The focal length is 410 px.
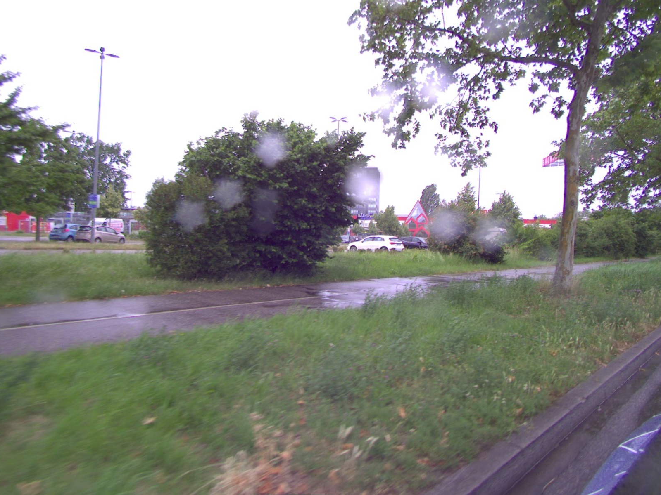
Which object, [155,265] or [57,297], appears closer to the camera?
[57,297]

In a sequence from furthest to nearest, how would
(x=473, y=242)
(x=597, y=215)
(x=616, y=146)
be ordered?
(x=597, y=215) → (x=473, y=242) → (x=616, y=146)

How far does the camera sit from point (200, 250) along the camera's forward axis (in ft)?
34.6

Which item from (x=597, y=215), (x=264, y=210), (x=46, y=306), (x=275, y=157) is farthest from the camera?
(x=597, y=215)

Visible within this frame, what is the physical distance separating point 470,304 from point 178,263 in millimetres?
7038

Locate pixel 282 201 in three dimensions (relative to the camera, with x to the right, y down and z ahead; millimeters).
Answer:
(-1425, -1319, 12049)

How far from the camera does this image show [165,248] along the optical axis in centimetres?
1080

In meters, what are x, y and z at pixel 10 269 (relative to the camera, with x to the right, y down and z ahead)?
(-8.31, 0.55, 10.12)

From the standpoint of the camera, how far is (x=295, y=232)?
12.0 metres

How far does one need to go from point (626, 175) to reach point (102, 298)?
22609 millimetres

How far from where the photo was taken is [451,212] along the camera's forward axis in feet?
74.3

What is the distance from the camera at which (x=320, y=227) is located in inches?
489

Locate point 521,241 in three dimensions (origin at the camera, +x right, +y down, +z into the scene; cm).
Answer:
(1292, -42, 2892)

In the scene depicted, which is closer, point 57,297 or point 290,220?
point 57,297

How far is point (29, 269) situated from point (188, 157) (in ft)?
16.5

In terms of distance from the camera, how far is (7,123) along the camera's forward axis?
7.11 m

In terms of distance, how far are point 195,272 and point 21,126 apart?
574 centimetres

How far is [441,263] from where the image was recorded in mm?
19885

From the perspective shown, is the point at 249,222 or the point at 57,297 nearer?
the point at 57,297

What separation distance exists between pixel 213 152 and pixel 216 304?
536 centimetres

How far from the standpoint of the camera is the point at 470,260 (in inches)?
861

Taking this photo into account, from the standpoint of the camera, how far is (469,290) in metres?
8.12

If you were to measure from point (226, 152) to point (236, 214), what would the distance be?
2.03 metres
